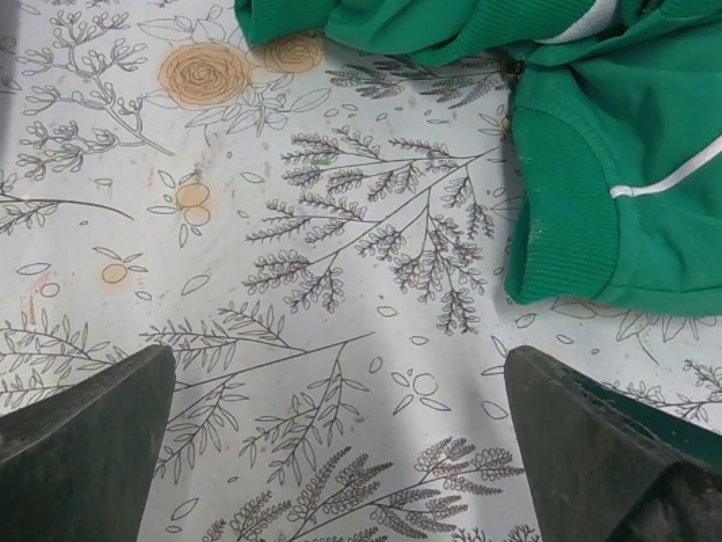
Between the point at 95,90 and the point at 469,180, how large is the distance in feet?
0.53

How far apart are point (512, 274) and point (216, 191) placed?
11.6 centimetres

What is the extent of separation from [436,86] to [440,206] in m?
0.07

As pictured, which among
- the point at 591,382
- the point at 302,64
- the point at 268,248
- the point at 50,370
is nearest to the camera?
the point at 591,382

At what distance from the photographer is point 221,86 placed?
0.832 feet

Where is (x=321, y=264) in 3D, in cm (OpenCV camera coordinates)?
(-1.5, -0.2, 21.5)

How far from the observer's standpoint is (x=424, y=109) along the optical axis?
256 millimetres

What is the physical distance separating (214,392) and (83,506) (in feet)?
0.30

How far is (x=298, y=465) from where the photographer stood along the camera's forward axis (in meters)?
0.18

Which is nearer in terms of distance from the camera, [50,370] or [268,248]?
[50,370]

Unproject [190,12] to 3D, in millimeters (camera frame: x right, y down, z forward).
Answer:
(-80, -121, 274)

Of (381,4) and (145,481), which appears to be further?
(381,4)

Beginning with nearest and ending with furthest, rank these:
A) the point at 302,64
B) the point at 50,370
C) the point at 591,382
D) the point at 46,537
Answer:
the point at 46,537 → the point at 591,382 → the point at 50,370 → the point at 302,64

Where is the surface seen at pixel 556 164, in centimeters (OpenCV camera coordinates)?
(6.9, -3.7, 21.0)

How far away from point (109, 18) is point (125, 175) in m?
0.09

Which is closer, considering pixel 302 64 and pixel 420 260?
pixel 420 260

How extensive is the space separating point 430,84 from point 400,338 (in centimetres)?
12.3

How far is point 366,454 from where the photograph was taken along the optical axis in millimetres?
183

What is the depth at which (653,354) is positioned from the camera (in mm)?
209

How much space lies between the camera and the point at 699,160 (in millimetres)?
188

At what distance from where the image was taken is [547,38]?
0.23 metres

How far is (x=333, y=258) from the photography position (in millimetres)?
217

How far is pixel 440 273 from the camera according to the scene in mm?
217
